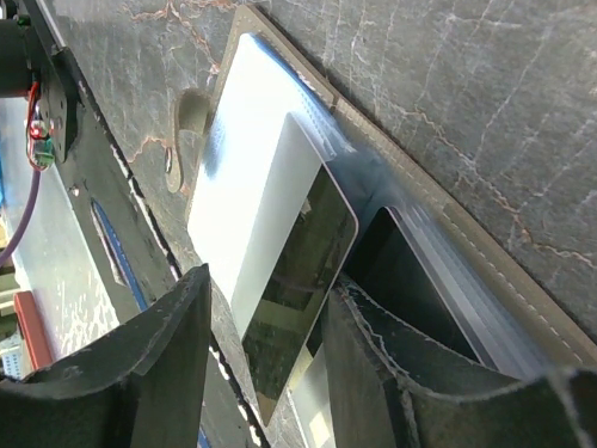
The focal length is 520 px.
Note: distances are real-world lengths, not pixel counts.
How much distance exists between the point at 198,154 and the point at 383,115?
0.309 ft

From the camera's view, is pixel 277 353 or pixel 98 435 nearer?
pixel 98 435

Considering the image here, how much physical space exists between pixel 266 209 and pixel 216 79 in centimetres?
6.8

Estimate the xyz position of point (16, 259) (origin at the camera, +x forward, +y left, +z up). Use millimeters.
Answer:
(788, 445, -57)

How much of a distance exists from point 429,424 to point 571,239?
6.8 cm

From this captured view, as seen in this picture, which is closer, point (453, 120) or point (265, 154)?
point (453, 120)

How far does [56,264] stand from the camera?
20.69 inches

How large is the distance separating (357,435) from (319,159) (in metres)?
0.070

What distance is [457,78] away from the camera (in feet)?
0.381

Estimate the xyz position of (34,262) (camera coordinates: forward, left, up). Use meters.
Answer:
(0.658, 0.347, -0.050)

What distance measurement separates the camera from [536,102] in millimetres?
103

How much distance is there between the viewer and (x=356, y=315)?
0.338 ft

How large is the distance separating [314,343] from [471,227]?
6.2 cm

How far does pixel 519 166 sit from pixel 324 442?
0.386 feet

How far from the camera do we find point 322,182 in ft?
0.438

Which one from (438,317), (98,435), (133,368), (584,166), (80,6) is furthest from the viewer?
(80,6)

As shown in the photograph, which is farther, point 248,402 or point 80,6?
point 80,6

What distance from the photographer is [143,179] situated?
287mm

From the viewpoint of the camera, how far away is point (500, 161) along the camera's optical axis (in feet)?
0.366

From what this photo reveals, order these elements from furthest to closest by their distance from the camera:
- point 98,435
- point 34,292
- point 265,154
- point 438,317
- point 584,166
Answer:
point 34,292
point 265,154
point 438,317
point 584,166
point 98,435

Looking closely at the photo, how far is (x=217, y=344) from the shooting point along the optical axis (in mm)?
245

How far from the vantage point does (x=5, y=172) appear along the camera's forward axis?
731 millimetres

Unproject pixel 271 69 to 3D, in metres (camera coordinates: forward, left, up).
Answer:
(0.158, 0.008, 0.048)
